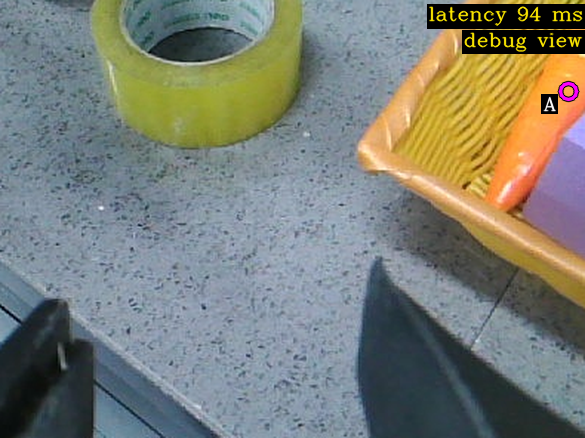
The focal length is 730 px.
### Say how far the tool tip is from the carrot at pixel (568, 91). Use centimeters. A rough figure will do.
29 centimetres

